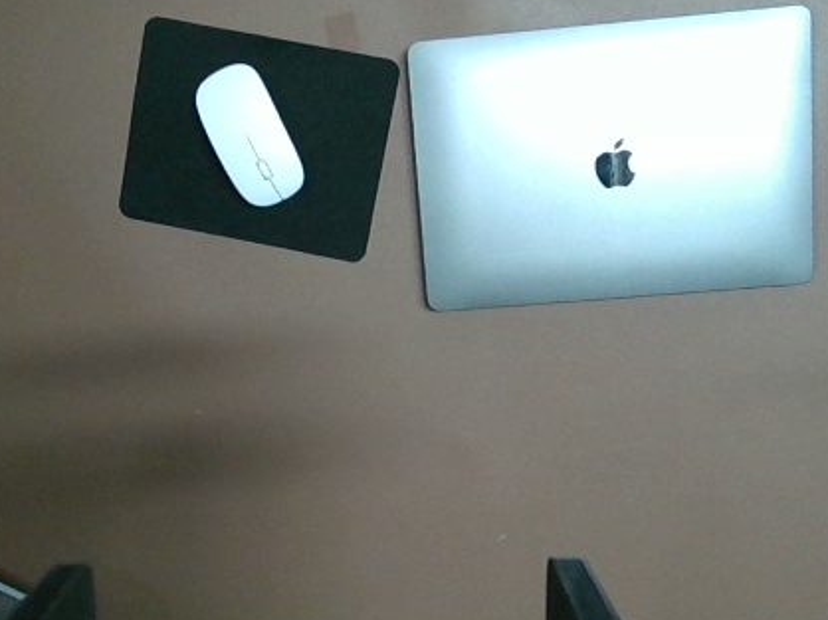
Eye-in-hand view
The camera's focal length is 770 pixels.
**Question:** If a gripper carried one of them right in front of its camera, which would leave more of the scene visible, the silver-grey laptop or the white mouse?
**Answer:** The white mouse.

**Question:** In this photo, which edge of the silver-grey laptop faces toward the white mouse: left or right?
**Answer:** Left.

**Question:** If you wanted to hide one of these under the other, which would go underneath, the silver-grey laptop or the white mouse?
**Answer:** The white mouse.

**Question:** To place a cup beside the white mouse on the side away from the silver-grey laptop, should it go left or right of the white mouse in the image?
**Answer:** Left.

